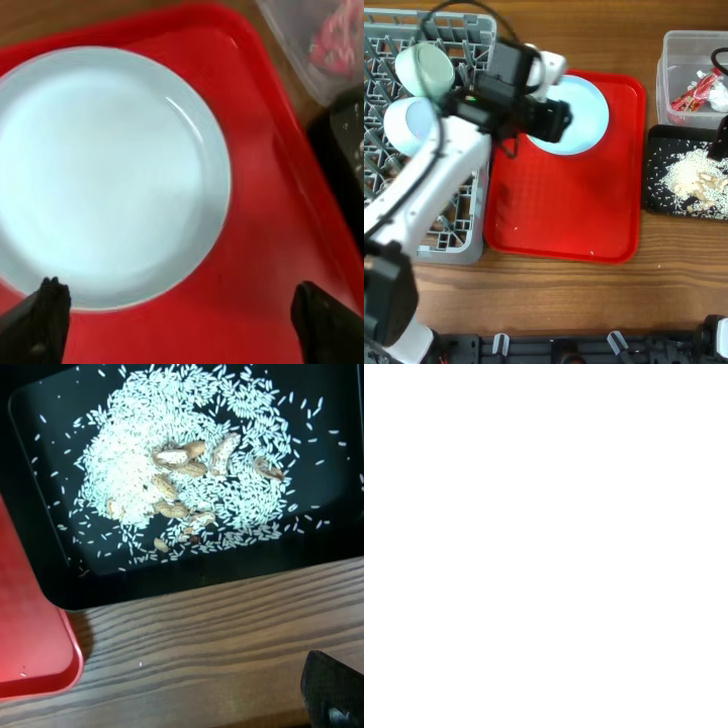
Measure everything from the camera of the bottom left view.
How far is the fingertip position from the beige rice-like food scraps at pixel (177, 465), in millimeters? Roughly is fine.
178 mm
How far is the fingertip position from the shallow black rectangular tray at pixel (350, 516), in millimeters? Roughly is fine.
225 mm
